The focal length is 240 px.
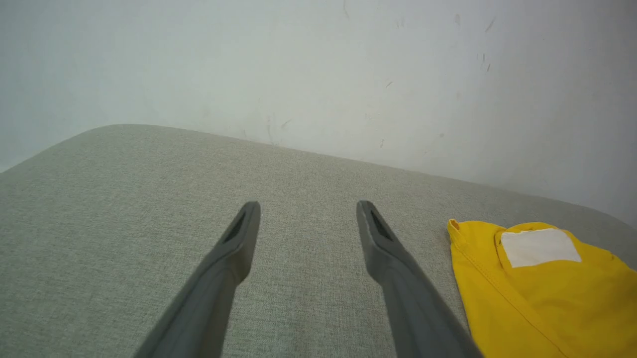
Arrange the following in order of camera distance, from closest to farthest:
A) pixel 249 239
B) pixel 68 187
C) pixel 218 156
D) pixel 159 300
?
pixel 249 239 → pixel 159 300 → pixel 68 187 → pixel 218 156

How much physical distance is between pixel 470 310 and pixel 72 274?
31.3 centimetres

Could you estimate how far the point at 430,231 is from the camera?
279 mm

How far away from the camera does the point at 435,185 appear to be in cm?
39.8

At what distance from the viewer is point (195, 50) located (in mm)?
485

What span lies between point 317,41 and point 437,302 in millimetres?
493

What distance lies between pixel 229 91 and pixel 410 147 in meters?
0.426

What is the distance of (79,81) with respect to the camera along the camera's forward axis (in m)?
0.529

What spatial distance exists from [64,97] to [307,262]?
0.726 meters

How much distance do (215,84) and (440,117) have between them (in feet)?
1.603

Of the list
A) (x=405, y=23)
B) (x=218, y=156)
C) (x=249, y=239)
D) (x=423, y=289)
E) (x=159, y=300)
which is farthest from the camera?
(x=405, y=23)

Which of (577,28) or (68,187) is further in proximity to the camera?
(577,28)

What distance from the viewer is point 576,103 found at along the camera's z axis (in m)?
0.485

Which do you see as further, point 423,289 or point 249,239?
point 249,239

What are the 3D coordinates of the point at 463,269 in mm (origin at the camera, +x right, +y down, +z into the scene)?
(142, 92, 231)

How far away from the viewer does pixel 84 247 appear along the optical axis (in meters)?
0.195

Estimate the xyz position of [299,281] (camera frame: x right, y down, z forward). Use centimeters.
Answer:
(-1.3, 8.7, 19.8)

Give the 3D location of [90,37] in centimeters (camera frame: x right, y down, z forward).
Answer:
(-46.1, -28.4, 47.6)

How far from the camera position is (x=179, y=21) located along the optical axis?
45.6 cm

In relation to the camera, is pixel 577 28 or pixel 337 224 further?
pixel 577 28

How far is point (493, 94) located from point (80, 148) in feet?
2.385

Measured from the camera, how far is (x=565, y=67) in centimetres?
45.0

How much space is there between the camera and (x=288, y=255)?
0.714 ft
